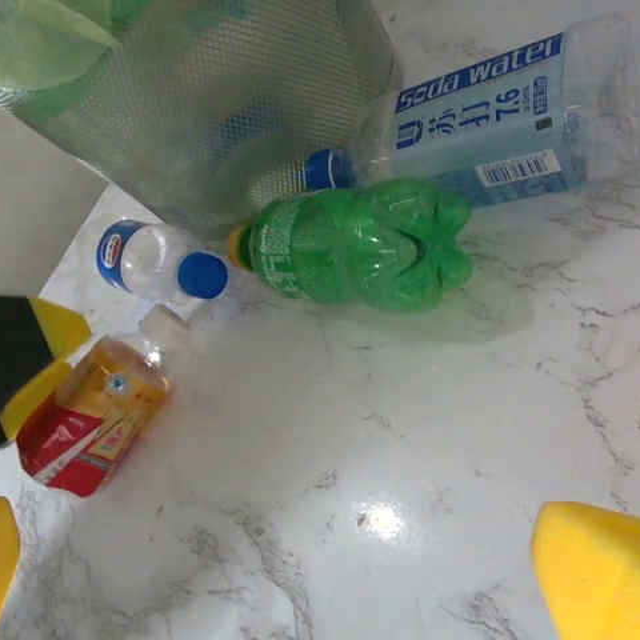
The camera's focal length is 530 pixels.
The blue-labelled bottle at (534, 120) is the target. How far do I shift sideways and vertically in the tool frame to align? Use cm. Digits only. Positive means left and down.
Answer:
-10.4, -5.9
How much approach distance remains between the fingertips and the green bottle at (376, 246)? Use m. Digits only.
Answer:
0.150
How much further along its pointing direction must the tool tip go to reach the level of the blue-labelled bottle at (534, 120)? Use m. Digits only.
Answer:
0.157
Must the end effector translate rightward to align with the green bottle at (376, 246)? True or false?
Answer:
true
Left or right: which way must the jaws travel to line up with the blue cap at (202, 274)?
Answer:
left
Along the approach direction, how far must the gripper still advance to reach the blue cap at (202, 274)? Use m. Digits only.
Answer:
0.256
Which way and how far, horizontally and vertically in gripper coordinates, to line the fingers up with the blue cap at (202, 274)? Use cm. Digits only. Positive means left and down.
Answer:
4.9, 4.2
